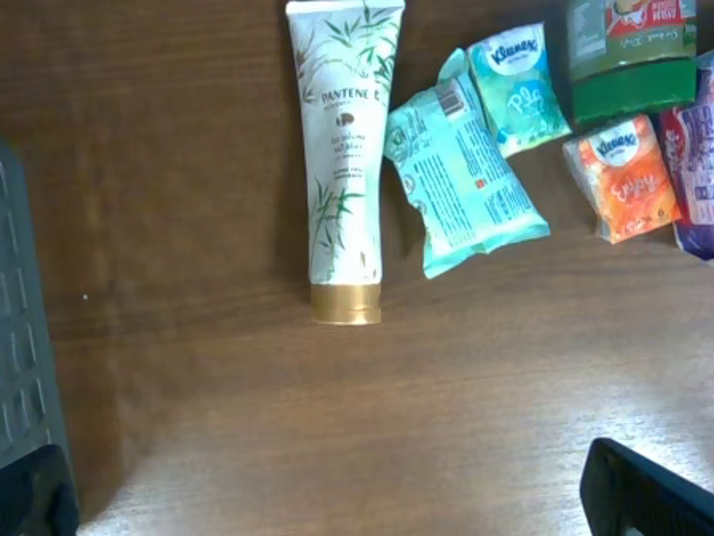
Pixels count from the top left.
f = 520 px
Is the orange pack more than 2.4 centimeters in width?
Yes
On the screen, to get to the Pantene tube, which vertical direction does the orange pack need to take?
Up
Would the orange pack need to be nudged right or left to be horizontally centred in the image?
Left
